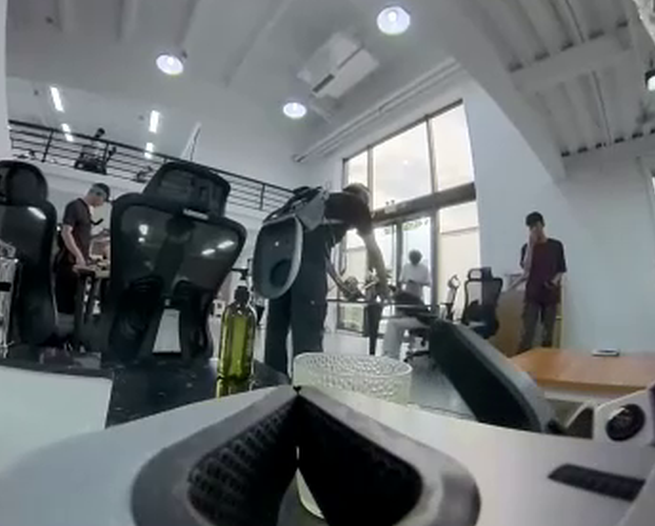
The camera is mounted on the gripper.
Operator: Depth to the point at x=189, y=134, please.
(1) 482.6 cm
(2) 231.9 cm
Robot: 1
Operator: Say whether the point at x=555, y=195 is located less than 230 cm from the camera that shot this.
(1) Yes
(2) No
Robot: 2
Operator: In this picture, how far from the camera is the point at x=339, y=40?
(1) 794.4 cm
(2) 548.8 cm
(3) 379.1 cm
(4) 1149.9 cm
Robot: 3
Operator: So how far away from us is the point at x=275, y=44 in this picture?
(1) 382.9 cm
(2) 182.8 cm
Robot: 1
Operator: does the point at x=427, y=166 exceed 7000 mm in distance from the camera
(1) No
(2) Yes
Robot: 1
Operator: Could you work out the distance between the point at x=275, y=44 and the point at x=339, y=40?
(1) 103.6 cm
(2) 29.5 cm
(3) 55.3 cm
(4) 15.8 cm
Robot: 1
